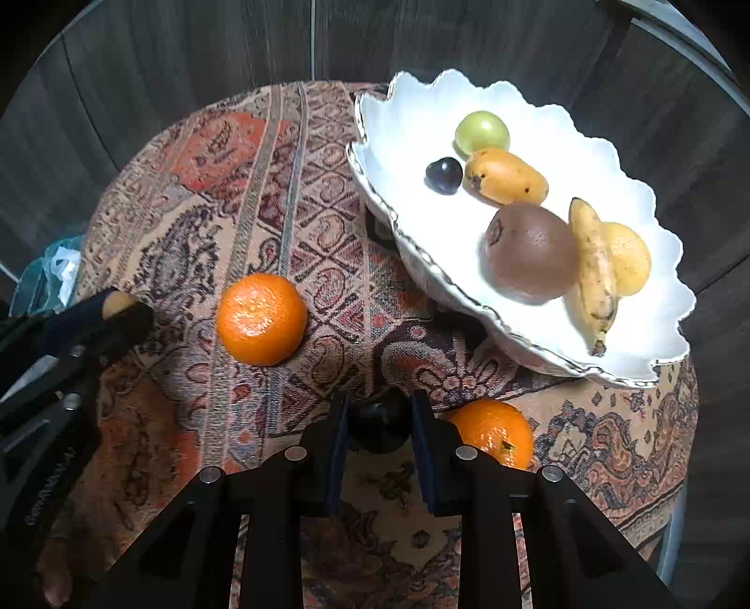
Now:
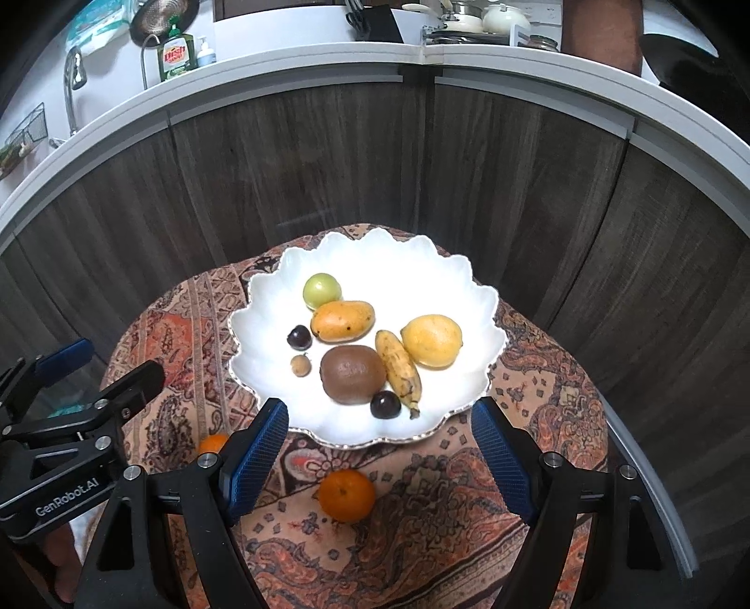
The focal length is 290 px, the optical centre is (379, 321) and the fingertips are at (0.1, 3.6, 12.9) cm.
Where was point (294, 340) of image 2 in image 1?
[438, 173]
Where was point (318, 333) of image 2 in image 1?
[481, 179]
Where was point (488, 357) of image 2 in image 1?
[675, 312]
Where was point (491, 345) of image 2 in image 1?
[676, 301]
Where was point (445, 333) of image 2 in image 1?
[644, 258]
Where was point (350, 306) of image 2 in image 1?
[529, 165]
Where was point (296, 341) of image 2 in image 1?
[441, 177]
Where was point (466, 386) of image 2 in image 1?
[655, 335]
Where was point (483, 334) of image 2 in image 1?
[665, 283]
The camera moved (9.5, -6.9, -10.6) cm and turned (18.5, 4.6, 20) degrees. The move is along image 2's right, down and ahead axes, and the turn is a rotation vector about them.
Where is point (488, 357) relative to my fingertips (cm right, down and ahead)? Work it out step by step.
In image 1: (675, 312)
Lens distortion: too large to triangulate
Depth ≈ 25.8 cm
Right of the camera ≈ 10.3 cm
Down from the camera ≈ 3.3 cm
Offset = (right, down, depth) - fingertips = (10.3, 3.3, 25.8) - (0.1, 3.6, 12.9) = (10.2, -0.3, 12.9) cm
If I closed now, would that point be between the fingertips? no
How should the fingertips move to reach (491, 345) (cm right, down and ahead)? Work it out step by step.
In image 1: (676, 301)
Lens distortion: too large to triangulate
Depth ≈ 26.6 cm
Right of the camera ≈ 10.8 cm
Down from the camera ≈ 2.3 cm
Offset = (right, down, depth) - fingertips = (10.8, 2.3, 26.6) - (0.1, 3.6, 12.9) = (10.7, -1.3, 13.7) cm
If I closed now, would that point be between the fingertips? no
